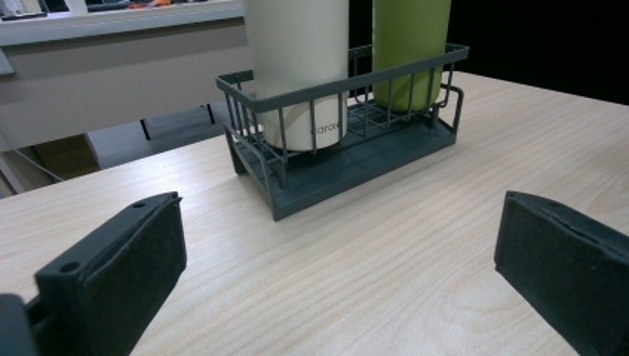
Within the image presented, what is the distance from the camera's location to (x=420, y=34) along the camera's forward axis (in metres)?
0.30

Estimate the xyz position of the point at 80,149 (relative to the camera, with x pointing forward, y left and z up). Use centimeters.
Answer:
(167.9, 122.8, 15.3)

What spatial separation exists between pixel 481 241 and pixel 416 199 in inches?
2.61

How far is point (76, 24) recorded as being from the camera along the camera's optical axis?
1.16m

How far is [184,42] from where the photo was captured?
1362 mm

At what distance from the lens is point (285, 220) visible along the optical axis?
0.916 ft

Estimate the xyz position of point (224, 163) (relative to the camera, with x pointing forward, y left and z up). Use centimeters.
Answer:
(37.3, 10.4, 1.7)

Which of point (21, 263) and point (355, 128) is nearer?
point (21, 263)

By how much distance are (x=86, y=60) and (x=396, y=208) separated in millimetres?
1427

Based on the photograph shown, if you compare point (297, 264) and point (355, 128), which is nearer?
point (297, 264)

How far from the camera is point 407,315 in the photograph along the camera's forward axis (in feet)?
0.64

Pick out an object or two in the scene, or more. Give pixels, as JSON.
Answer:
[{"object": "wire rack", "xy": [349, 159]}]

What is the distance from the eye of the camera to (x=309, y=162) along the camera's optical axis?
31.3 centimetres

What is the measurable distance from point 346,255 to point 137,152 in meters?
2.04

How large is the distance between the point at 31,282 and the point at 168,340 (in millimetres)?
132

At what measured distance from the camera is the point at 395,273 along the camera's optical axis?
0.731ft

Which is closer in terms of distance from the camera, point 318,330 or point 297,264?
point 318,330

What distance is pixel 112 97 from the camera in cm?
133.4
